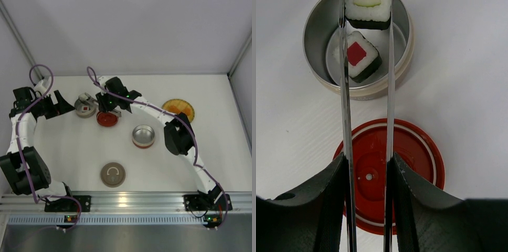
The TCP must translate sideways to align with the beige tin at pixel (364, 94), by 0.6 centimetres left.
The approach depth from the fingertips to the held roll at pixel (368, 16) is about 8.8 centimetres.
Between the resting roll at pixel (359, 55) and the red lid at pixel (416, 158), my fingertips are closest to the red lid.
